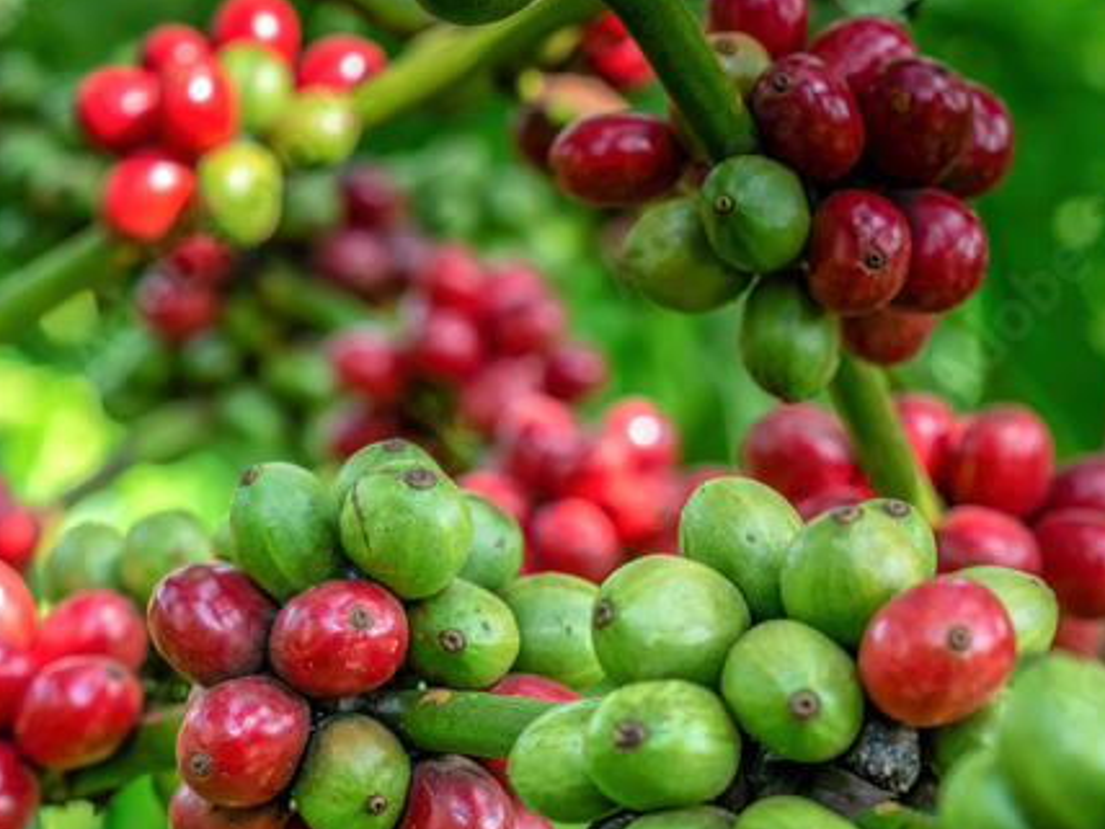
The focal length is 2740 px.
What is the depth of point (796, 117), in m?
0.268
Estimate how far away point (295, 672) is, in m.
0.264
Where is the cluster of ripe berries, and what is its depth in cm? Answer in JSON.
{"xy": [313, 683], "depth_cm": 26.4}
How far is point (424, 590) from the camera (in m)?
0.268
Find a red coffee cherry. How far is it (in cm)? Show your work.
Position in the image: (938, 652)
Opposite edges: (868, 693), (1008, 608)
Span in pixels = √((1008 - 868)² + (693 - 608)²) = 164 px
Actual span ≈ 1.4 cm
Depth = focal length × actual span / span in pixels = 2740 × 1.4 / 164 = 23.4 cm
